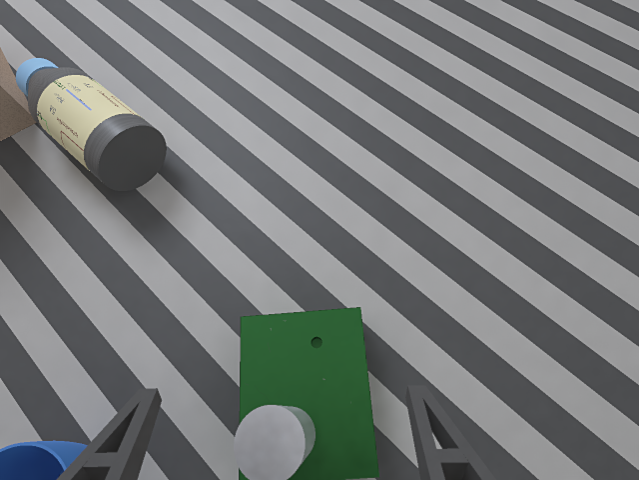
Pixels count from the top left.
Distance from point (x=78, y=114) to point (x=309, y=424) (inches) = 8.8
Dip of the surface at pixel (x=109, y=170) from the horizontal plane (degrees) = 90
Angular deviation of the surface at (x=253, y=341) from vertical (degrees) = 90
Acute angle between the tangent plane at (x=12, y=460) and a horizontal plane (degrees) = 87
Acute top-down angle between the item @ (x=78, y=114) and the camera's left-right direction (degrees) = 41
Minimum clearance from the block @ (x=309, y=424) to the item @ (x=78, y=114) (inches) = 5.0
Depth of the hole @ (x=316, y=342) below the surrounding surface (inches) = 0.2
